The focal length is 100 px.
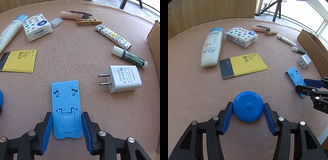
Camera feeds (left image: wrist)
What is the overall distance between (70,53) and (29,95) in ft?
0.322

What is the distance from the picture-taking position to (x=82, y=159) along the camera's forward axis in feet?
0.324

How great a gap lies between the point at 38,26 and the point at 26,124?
0.590ft

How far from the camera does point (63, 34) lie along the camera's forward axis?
187 mm

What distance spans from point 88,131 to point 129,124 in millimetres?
77

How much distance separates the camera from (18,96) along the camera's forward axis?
13.2 cm

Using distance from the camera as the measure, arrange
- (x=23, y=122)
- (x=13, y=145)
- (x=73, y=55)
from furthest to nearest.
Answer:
(x=73, y=55), (x=23, y=122), (x=13, y=145)

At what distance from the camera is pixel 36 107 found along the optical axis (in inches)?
4.99

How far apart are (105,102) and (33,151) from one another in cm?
10.7

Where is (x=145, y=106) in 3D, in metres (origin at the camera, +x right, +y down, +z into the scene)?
(0.108, 0.039, 0.131)

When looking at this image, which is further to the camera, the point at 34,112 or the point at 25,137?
the point at 34,112

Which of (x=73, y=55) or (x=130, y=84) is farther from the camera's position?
(x=73, y=55)

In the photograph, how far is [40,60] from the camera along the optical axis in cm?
16.0

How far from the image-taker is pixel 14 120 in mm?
116

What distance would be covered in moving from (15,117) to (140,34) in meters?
0.330

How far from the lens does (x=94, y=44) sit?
0.176m

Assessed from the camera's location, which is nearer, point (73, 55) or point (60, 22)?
point (73, 55)

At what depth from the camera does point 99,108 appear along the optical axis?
5.08 inches

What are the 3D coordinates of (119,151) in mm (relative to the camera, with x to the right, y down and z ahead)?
(36, 58, 63)

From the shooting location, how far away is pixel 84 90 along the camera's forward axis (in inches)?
5.49

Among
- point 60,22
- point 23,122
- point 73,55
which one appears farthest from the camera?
point 60,22

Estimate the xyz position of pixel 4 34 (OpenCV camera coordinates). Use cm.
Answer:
(-17.6, -11.9, 16.6)

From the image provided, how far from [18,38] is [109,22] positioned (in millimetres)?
229
